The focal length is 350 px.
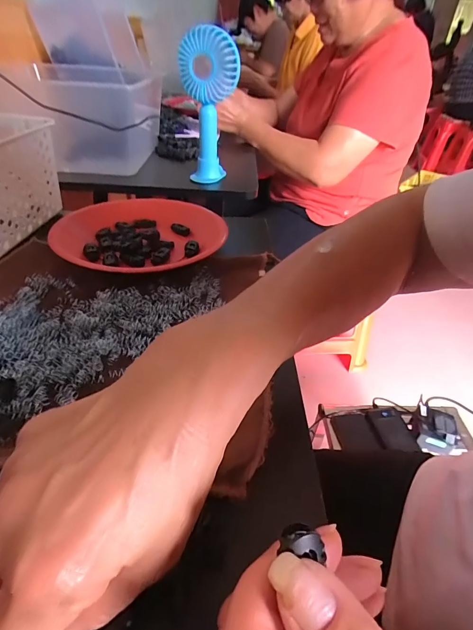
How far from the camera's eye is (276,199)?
3.299 feet

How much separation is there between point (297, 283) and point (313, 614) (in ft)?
0.49

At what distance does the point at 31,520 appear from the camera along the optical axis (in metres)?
0.11

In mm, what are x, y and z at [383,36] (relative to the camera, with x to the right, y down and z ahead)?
(317, -600, 747)

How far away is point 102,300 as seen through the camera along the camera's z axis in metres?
0.32

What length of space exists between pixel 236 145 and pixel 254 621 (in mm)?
956

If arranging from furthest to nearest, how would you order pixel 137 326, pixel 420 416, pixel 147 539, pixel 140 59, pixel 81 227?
pixel 140 59
pixel 420 416
pixel 81 227
pixel 137 326
pixel 147 539

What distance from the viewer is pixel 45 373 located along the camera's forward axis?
251 millimetres

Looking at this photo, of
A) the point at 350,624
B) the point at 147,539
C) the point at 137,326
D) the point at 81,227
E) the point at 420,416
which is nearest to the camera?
the point at 350,624

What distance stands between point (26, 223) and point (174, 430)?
1.277ft

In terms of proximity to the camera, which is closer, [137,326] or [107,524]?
[107,524]

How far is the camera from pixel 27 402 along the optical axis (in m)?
0.23

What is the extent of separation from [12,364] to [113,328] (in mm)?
77

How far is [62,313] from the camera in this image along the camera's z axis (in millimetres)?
308

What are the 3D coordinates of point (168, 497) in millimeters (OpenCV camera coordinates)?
(-25, 68, 128)

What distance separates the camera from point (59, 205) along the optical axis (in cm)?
47.2

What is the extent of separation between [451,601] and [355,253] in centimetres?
24.6

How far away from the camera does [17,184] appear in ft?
1.33

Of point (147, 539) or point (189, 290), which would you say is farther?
point (189, 290)

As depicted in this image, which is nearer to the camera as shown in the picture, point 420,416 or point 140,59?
point 420,416

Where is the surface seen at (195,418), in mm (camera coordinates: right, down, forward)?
(-16, 42, 141)

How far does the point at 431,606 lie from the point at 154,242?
0.41 metres

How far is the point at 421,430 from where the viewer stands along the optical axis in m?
0.71
